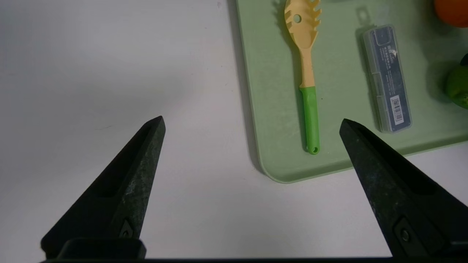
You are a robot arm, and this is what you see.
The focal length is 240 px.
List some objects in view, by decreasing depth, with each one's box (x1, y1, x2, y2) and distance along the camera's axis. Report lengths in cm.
green tray: [238, 0, 468, 183]; 29.8 cm
clear plastic case: [363, 25, 412, 133]; 27.2 cm

